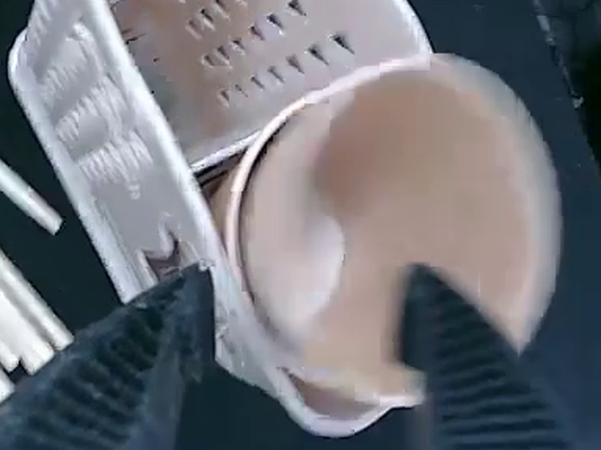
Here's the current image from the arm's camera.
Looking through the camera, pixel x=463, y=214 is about 19.5 cm away.
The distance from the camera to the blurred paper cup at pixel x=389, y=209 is 20.7 cm.
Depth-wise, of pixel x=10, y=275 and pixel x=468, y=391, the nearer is pixel x=468, y=391.
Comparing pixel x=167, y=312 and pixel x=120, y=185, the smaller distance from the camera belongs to pixel x=167, y=312.
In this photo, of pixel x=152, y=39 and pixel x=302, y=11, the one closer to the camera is pixel x=302, y=11.
